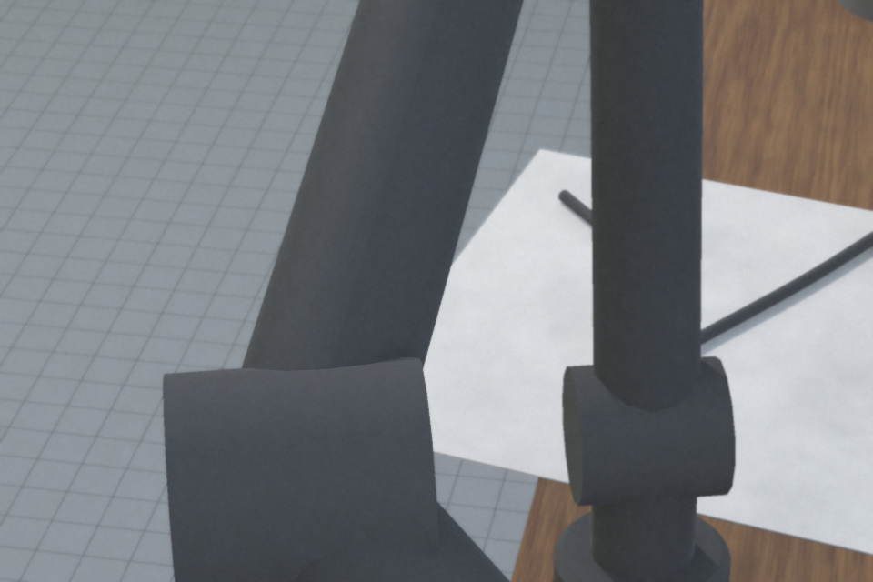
Q: So how far away from us is the spot at [257, 297] in this picture?
A: It's 2794 mm away.
Q: How much further from the lens than the spot at [316, 281] is the spot at [124, 232]?
A: Roughly 2321 mm farther from the camera.
Q: Between the spot at [257, 297] and the spot at [316, 281], what's the distance?
A: Roughly 2202 mm.
Q: Tell me the distance from the viewpoint to the spot at [37, 93].
A: 3218 mm, roughly.
Q: Tell me the distance between the spot at [356, 319] and the spot at [124, 232].
A: Somewhere around 2354 mm.
Q: I want the depth gap: how far behind the spot at [356, 319] is the spot at [566, 555]?
A: 438 mm.
